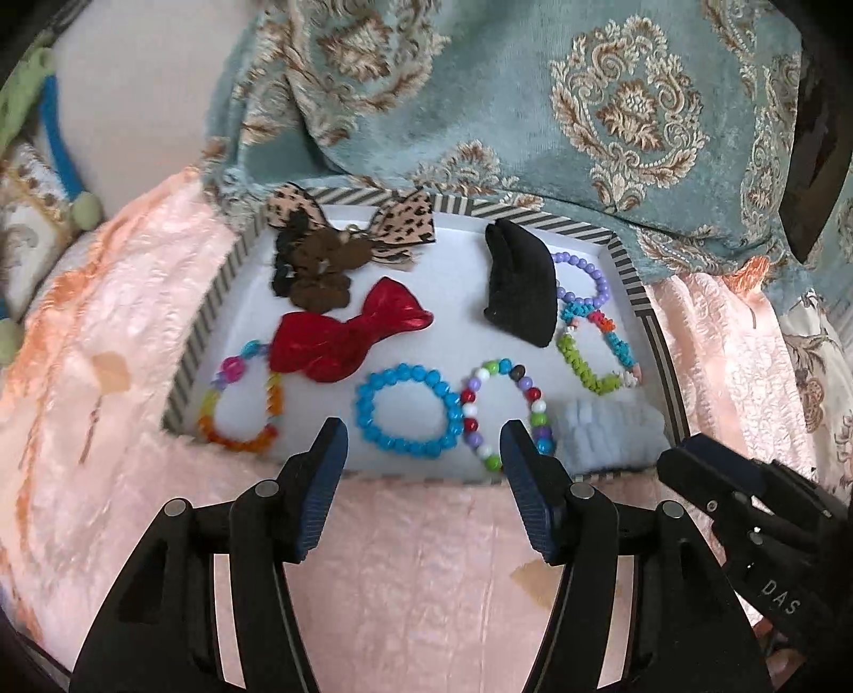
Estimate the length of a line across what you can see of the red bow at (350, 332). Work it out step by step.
Physical size ≈ 10.7 cm
Opposite edges: (268, 364), (421, 306)
Size in pixels = √((421 - 268)² + (364 - 306)²) = 164 px
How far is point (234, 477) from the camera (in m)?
0.161
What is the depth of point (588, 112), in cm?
24.1
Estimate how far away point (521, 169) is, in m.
0.284
